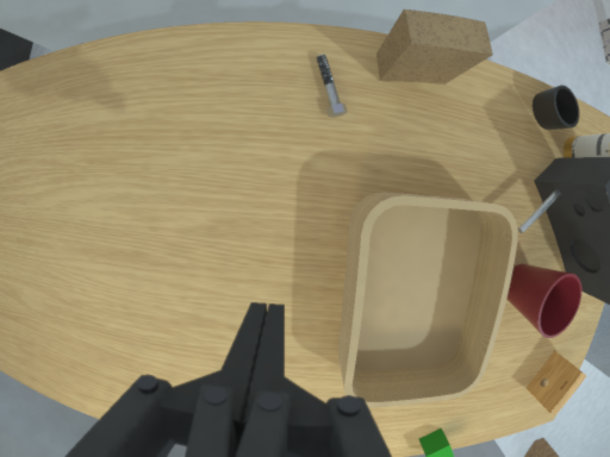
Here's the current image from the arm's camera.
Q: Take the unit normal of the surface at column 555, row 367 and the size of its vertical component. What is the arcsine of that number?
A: 0 deg
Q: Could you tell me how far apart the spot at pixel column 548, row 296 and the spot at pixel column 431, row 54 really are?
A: 11.3 inches
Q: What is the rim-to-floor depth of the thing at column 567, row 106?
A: 1.4 inches
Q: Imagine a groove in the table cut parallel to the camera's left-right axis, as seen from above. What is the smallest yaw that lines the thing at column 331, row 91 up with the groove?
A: 75 deg
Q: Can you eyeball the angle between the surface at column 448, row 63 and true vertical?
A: 0 deg
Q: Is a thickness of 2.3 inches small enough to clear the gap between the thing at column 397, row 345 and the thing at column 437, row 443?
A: yep
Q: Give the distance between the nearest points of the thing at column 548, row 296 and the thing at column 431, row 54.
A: 8.1 inches
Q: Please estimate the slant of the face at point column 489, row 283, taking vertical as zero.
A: 0 deg
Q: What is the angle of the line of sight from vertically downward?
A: 9 deg
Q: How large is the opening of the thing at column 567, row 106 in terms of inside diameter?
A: 1.6 inches
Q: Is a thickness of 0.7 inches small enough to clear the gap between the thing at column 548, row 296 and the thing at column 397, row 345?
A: yep
